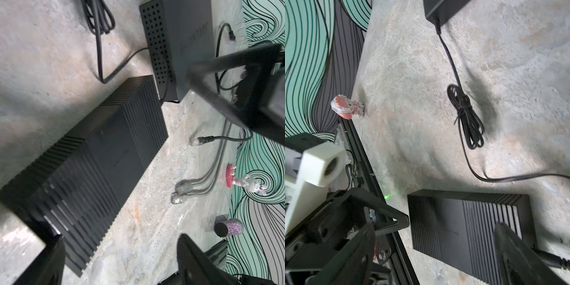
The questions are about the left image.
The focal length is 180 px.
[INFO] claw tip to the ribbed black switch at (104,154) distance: 50 millimeters
